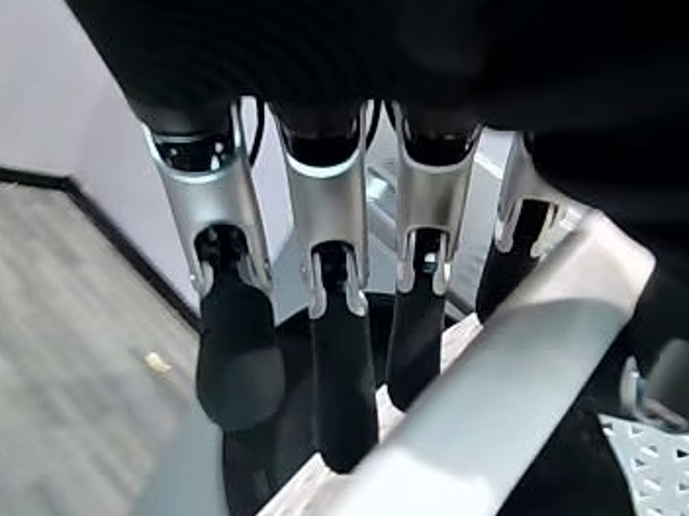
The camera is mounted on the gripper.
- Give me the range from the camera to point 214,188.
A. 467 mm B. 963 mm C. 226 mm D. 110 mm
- D. 110 mm
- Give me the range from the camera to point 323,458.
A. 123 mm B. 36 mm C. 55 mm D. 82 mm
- A. 123 mm
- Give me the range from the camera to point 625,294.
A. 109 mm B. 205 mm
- A. 109 mm
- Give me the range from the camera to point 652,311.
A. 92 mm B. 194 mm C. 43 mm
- A. 92 mm
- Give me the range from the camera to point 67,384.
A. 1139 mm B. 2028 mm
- A. 1139 mm
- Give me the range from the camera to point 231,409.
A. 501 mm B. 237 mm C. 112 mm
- C. 112 mm
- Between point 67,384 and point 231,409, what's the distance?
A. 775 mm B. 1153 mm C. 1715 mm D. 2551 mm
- B. 1153 mm
